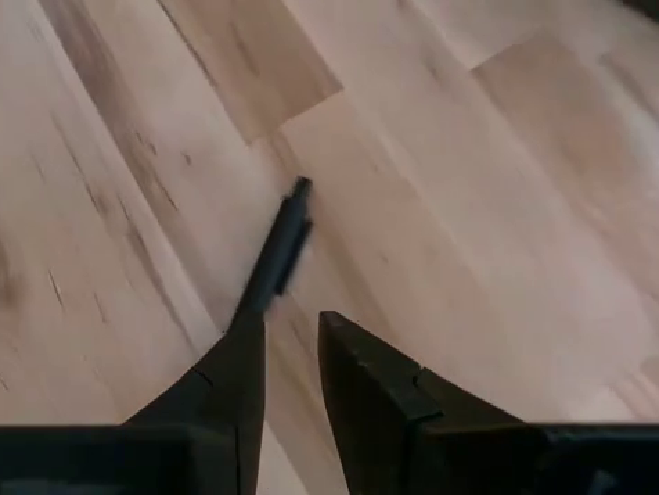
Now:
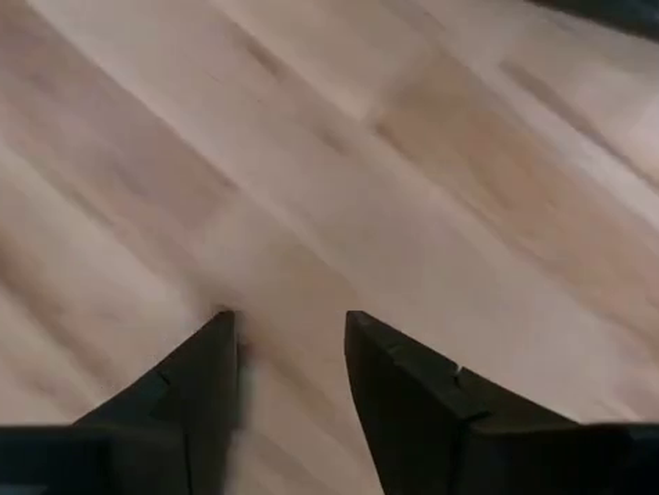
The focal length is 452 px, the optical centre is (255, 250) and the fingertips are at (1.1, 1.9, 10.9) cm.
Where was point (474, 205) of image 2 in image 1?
[546, 163]
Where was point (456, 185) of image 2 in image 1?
[538, 145]
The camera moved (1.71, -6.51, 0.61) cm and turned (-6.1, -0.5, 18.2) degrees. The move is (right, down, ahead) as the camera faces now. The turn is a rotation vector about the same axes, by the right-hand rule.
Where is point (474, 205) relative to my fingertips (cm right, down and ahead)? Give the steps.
In image 1: (546, 163)
Lens distortion: small
With the camera's turn undone = (546, 163) rotated by (6.1, 0.5, -18.2) degrees = (511, 20)
Disparity in y = 20 − 205 = -185 px
Pixels from centre = 20 − 250 = -230 px
Depth = (focal length × move down − pixels from centre × move ahead) ÷ disparity = (452 × (-6.51) − (-230) × 0.61) ÷ (-185) = (-2942.52 − (-140.3)) ÷ (-185) = -2802.22 ÷ (-185) = 15.1 cm
Right of the camera = (x − centre x) × depth ÷ focal length = (474 − 255) × 15.1 ÷ 452 = 7.3 cm
Down from the camera = (y − centre y) × depth ÷ focal length = (205 − 250) × 15.1 ÷ 452 = -1.5 cm
Offset = (right, down, depth) − fingertips = (7.3, -1.5, 15.1) − (1.1, 1.9, 10.9) = (6.2, -3.4, 4.2) cm
Between the fingers? no
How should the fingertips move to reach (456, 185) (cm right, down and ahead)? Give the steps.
In image 1: (538, 145)
Lens distortion: small
With the camera's turn undone = (538, 145) rotated by (6.1, 0.5, -18.2) degrees = (498, 4)
Disparity in y = 4 − 185 = -181 px
Pixels from centre = 4 − 250 = -246 px
Depth = (focal length × move down − pixels from centre × move ahead) ÷ disparity = (452 × (-6.51) − (-246) × 0.61) ÷ (-181) = (-2942.52 − (-150.06)) ÷ (-181) = -2792.46 ÷ (-181) = 15.4 cm
Right of the camera = (x − centre x) × depth ÷ focal length = (456 − 255) × 15.4 ÷ 452 = 6.8 cm
Down from the camera = (y − centre y) × depth ÷ focal length = (185 − 250) × 15.4 ÷ 452 = -2.2 cm
Offset = (right, down, depth) − fingertips = (6.8, -2.2, 15.4) − (1.1, 1.9, 10.9) = (5.7, -4.1, 4.5) cm
Between the fingers? no
